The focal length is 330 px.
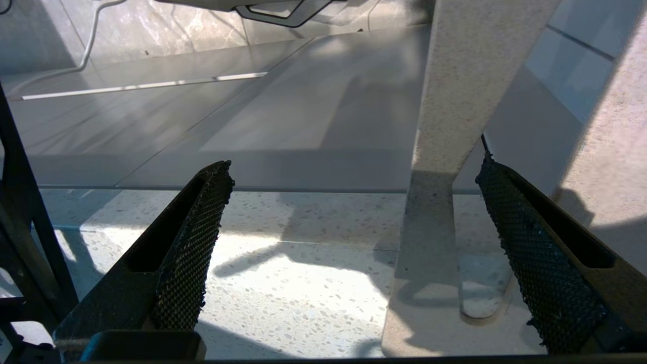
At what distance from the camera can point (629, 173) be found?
10.0cm

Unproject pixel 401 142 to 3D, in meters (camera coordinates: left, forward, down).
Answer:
(-0.064, 0.273, -0.035)

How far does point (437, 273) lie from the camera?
148 millimetres

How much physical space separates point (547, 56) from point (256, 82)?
14.96 inches

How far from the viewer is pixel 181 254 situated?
7.9 centimetres

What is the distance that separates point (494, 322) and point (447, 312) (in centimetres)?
2.2

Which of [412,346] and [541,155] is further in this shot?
[541,155]

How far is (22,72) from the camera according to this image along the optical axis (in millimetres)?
1137

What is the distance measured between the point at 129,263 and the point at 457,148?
0.102 m

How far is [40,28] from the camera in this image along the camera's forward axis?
1037 mm

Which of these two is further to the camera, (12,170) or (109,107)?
(109,107)

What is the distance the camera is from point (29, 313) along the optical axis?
19.1cm

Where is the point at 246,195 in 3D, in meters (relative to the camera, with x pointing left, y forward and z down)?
(0.049, 0.200, 0.008)

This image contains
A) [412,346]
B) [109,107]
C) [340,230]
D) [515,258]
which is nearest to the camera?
[515,258]

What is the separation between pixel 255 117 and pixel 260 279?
234 millimetres

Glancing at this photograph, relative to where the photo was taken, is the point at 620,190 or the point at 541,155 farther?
the point at 541,155

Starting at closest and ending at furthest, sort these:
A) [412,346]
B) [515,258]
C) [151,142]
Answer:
1. [515,258]
2. [412,346]
3. [151,142]

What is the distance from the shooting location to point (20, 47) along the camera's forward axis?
108.8cm

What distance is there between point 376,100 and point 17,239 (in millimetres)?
318

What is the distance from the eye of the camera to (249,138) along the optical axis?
0.324 metres

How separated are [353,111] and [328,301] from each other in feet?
0.713

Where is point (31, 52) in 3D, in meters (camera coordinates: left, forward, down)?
(0.996, 1.090, -0.446)

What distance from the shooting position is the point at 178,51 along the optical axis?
38.09 inches
